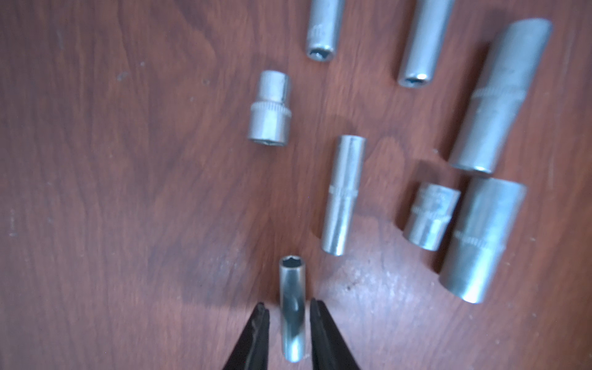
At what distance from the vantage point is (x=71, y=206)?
9.6 centimetres

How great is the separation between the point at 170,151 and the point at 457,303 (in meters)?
0.153

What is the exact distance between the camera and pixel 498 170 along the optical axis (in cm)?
9.2

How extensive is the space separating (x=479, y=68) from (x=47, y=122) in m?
0.182

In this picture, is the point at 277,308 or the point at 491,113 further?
the point at 277,308

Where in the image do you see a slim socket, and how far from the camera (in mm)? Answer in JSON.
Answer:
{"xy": [289, 278], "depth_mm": 91}

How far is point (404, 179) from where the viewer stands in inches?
3.62

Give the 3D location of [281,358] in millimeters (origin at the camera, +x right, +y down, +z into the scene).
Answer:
(-6, 85, 110)

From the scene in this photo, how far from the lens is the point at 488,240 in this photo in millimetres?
83

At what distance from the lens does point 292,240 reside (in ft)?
0.319

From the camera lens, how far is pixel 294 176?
3.62 inches

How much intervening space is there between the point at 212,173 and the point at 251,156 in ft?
0.062

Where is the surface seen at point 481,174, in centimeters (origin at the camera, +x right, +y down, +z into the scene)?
(8.4, -0.5, 9.2)

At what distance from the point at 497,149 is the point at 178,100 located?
0.417ft

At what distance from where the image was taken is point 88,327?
108 mm

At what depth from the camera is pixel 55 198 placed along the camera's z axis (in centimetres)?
9.5

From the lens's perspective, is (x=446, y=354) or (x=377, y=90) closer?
(x=377, y=90)
